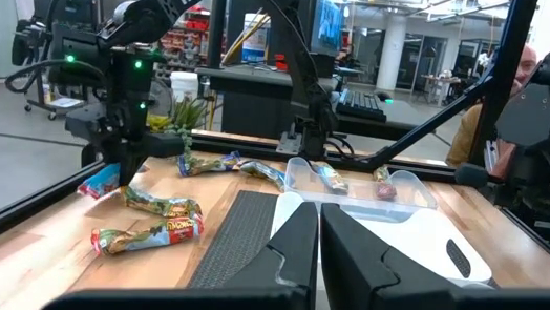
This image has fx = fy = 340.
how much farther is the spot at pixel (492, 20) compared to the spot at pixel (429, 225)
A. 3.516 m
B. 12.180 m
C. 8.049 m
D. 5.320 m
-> A
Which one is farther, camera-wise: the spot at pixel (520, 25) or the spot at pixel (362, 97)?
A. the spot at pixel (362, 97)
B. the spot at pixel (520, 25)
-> A
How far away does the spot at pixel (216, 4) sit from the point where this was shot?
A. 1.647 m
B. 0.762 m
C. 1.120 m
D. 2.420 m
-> C
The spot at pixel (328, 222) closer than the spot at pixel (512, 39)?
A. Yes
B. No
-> A
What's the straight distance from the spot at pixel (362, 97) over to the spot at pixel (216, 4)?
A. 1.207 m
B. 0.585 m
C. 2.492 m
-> B
